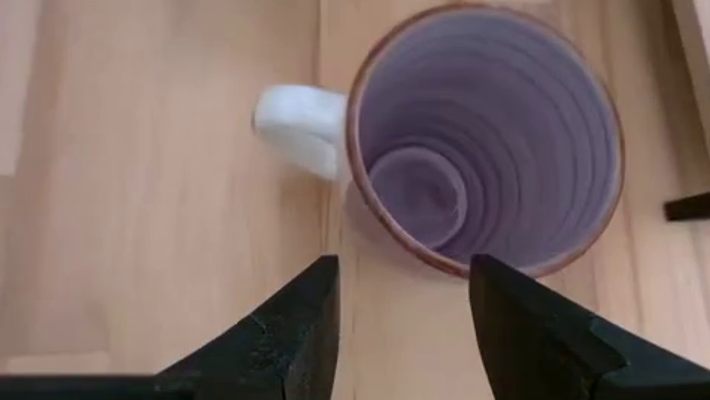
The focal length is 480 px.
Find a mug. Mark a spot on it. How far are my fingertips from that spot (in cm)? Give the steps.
Where the fingertips would meet: pixel (412, 272), depth ≈ 10.9 cm
Mug: pixel (489, 155), depth ≈ 20.9 cm
Ahead = object depth - fingertip depth = 20.9 - 10.9 = 10.0 cm
Right of the fingertips ≈ 4.3 cm
Down from the fingertips ≈ -3.3 cm
Distance = √(ahead² + right² + down²) = √(10.0² + 4.3² + (-3.3)²) = 11.4 cm
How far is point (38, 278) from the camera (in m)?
0.208
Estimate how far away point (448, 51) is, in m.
0.162
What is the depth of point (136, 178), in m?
0.224
